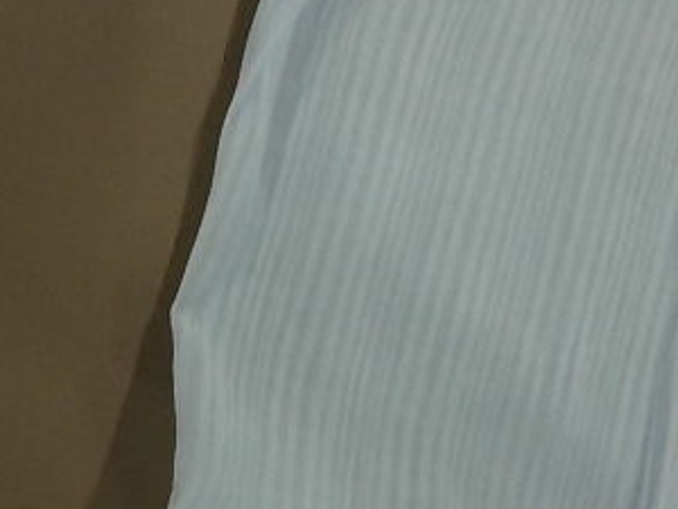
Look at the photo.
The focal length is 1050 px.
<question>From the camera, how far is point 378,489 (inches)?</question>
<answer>11.2 inches.</answer>
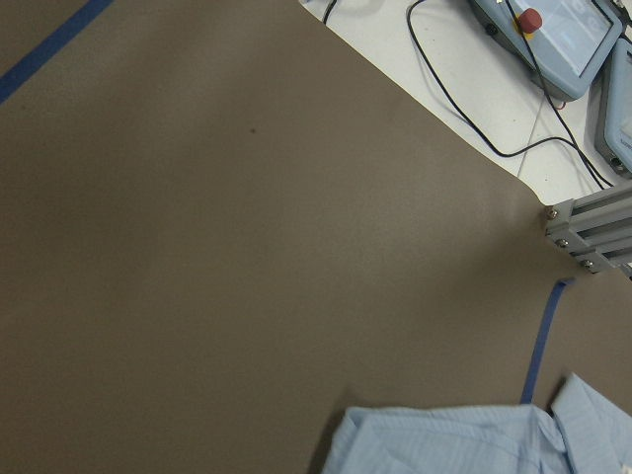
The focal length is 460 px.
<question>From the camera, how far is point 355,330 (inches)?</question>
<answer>11.8 inches.</answer>
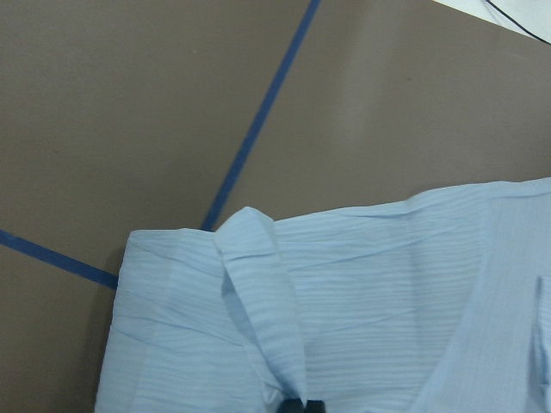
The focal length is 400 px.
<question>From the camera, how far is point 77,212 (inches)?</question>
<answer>12.5 inches.</answer>
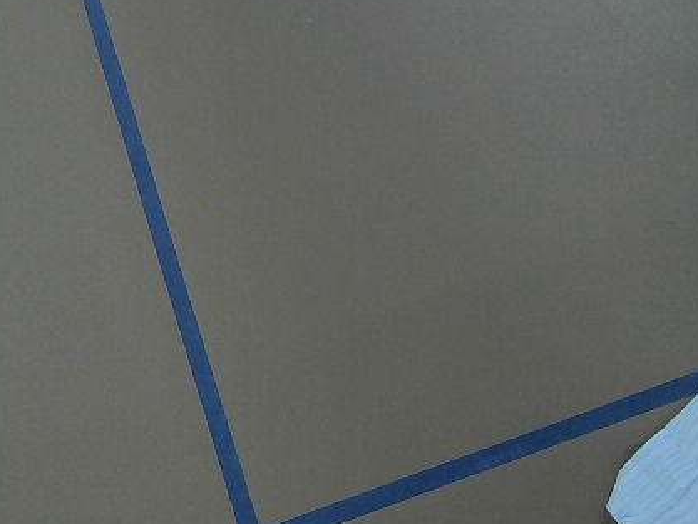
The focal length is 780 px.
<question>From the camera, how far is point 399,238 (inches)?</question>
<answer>16.3 inches.</answer>
